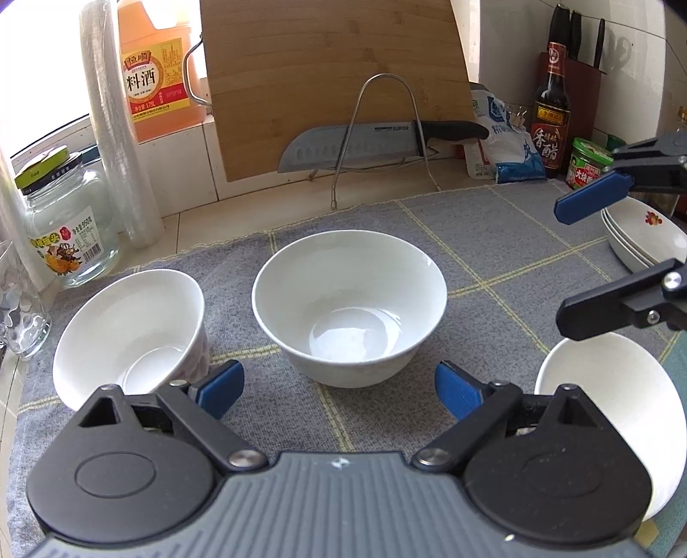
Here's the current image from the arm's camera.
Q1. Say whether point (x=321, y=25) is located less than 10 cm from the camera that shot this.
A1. No.

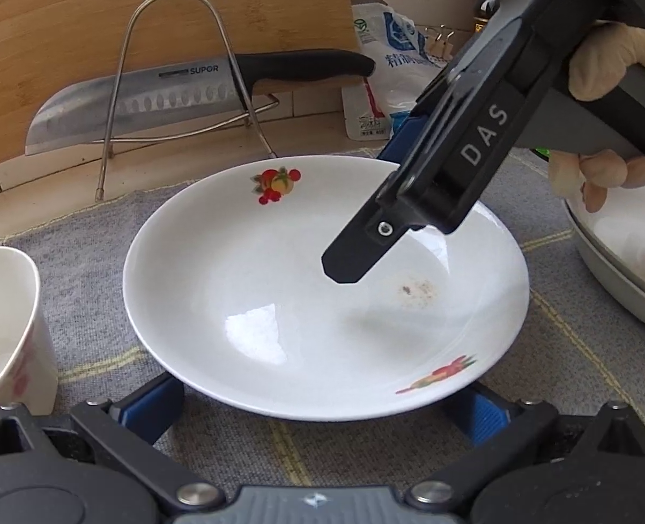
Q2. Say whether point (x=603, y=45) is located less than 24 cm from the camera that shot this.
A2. Yes.

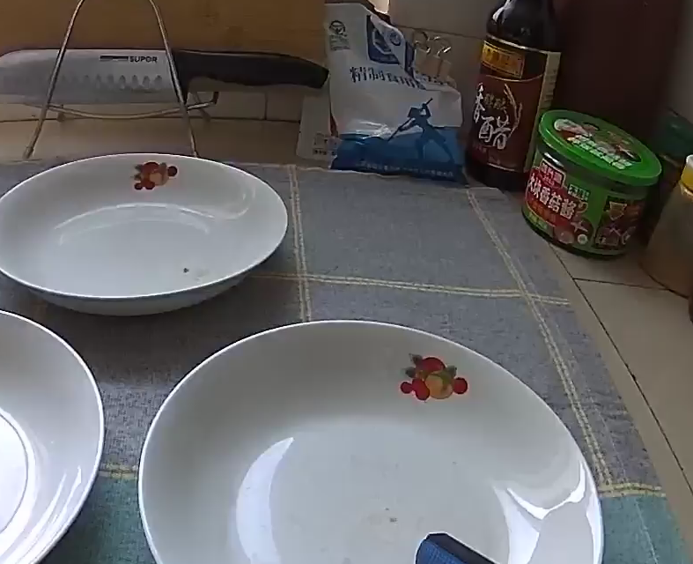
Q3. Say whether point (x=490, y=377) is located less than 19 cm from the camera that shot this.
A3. No.

